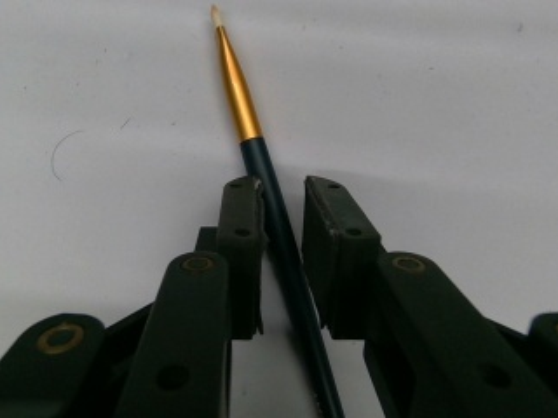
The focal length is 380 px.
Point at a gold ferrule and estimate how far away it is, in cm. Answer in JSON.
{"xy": [234, 80], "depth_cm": 11.4}
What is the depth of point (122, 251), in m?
0.111
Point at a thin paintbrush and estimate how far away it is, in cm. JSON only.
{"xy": [283, 246], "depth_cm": 9.8}
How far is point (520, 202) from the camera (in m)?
0.115
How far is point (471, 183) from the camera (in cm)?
11.5
